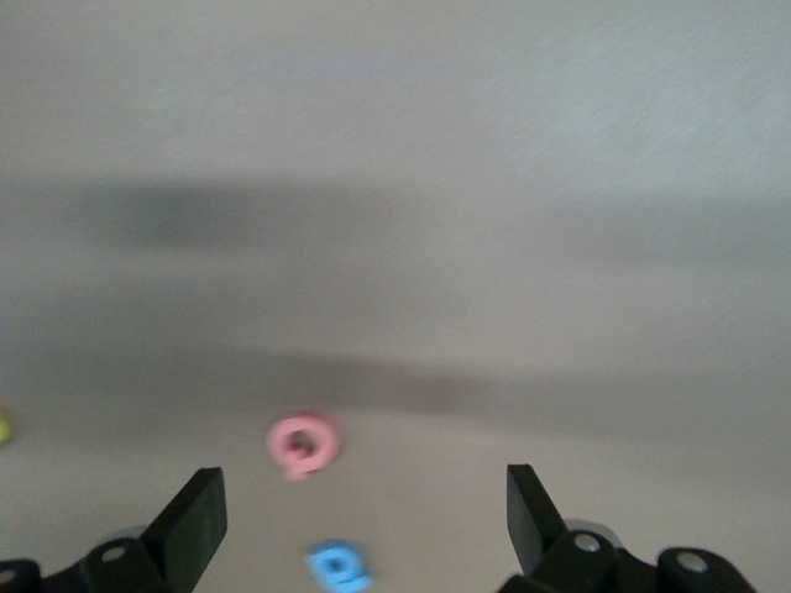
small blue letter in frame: true
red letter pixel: column 304, row 445
